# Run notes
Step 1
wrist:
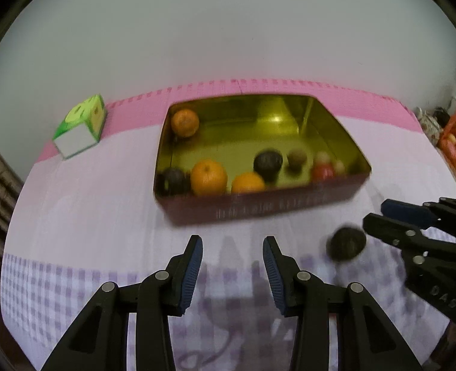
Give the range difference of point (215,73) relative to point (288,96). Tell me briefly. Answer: About 0.12 meters.
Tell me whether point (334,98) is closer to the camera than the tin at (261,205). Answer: no
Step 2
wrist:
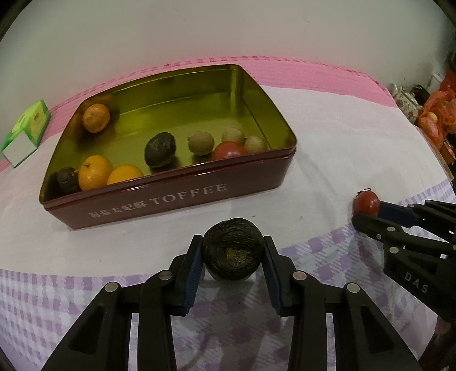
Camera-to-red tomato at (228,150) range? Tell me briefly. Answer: That's 0.16 meters.
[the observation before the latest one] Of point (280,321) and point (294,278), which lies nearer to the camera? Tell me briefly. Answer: Point (294,278).
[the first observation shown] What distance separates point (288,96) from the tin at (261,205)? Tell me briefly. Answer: Close to 0.20 meters.
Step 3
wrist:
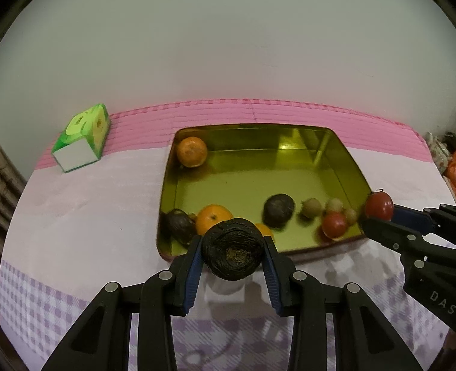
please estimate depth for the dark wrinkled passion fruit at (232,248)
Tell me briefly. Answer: It's roughly 0.10 meters from the lens.
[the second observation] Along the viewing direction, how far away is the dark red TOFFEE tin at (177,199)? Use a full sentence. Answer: The camera is 0.14 meters from the dark red TOFFEE tin at (177,199).
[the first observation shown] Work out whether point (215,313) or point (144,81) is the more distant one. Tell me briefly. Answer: My answer is point (144,81).
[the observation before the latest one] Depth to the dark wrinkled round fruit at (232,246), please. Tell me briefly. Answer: I'd estimate 0.10 meters.
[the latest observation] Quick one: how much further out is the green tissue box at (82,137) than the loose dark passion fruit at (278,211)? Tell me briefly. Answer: by 0.05 meters
